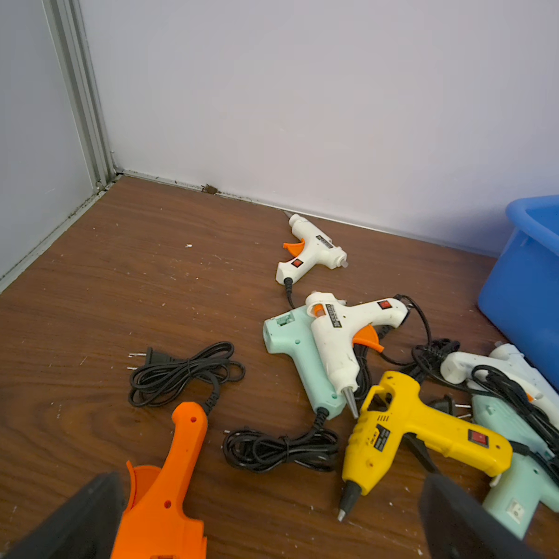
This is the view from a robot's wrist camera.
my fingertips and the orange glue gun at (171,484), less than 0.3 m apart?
Yep.

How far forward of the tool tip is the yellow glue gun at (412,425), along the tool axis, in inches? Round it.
Along where the gripper points, the separation between its tips and the yellow glue gun at (412,425) is 5 in.

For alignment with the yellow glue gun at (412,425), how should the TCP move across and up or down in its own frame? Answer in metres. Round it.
The in-plane displacement from the gripper axis to the yellow glue gun at (412,425) amounts to 0.12 m right and 0.12 m down.

